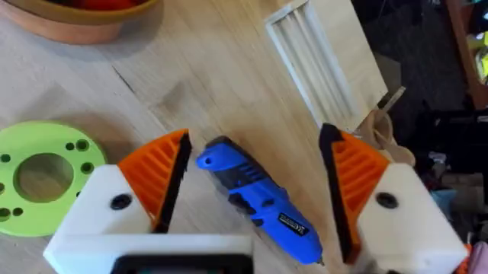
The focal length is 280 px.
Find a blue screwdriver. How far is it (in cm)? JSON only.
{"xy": [259, 201], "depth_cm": 29.8}
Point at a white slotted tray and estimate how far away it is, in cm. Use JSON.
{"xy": [313, 61], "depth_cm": 37.6}
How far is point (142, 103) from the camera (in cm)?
27.5
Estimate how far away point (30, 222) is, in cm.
20.2
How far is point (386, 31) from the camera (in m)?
2.122
